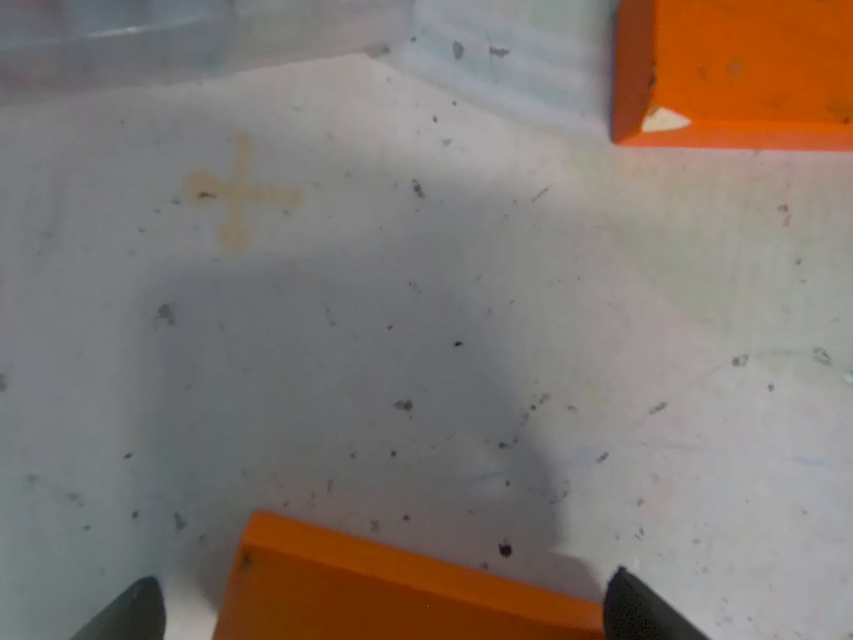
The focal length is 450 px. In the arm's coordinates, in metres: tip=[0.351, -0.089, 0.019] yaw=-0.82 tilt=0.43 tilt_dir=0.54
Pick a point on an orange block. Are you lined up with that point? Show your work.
Orange block: at (350, 619)
Going straight down, the gripper lands at: (382, 583)
Offset right in the picture ≈ -0.007 m
Offset up in the picture ≈ -0.003 m
Picture right, in the arm's axes = (cos(yaw), sin(yaw)) = (cos(-0.82), sin(-0.82)) = (0.682, -0.731)
Picture up, in the arm's axes = (-sin(yaw), cos(yaw)) = (0.731, 0.682)
Move = offset right × picture right + offset up × picture up = -0.007 × (0.682, -0.731) + (-0.003) × (0.731, 0.682) = (-0.007, 0.003) m
Goal = tip + move = (0.351, -0.089) + (-0.007, 0.003) = (0.344, -0.086) m
Distance to move = √((-0.007)² + 0.003²) = 0.008 m
Lined up (within 0.02 m)? 0.008 < 0.02, so yes
